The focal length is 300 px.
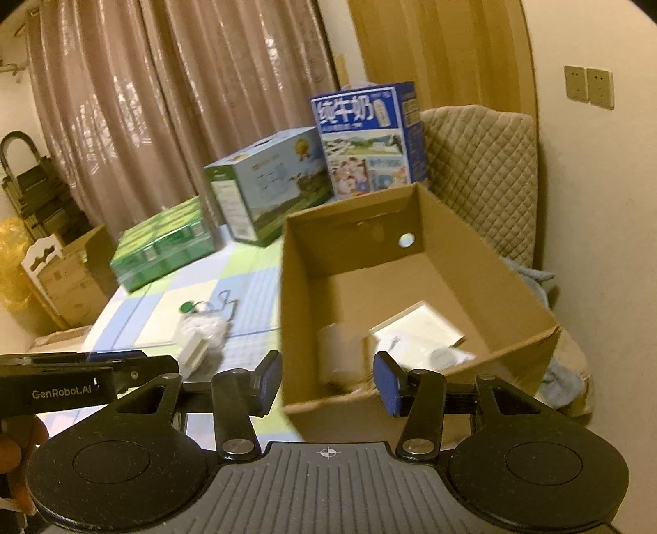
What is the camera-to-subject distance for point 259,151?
1.942 ft

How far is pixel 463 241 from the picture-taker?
0.332m

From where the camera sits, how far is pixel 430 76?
602 millimetres

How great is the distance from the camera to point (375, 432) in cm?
21.2

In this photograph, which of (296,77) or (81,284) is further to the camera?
(296,77)

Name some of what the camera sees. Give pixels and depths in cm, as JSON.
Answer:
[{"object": "open cardboard box", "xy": [484, 246], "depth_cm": 27.8}, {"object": "quilted chair", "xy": [484, 173], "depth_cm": 68.9}, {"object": "roll", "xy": [338, 356], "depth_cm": 36.1}, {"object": "green pack", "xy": [164, 243], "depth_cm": 64.4}, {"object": "white flat tray", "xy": [419, 324], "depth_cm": 38.8}, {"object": "white remote control", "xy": [194, 354], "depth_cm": 38.4}]

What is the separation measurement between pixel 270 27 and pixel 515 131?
3.924ft

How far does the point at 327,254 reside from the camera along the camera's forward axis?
1.622 feet

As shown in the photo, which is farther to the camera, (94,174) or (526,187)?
(94,174)

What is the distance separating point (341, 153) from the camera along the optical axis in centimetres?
66.4

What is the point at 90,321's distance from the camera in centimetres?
115.1

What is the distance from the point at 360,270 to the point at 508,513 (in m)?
0.485

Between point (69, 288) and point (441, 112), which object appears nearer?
point (441, 112)

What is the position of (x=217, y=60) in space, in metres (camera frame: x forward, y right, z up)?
(1.187, -0.562, 1.143)

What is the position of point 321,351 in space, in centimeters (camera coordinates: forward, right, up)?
(37.4, -0.8, -8.3)

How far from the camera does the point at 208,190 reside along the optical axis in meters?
1.498

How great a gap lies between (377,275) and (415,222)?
0.107 metres

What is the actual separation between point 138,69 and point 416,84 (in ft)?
4.859
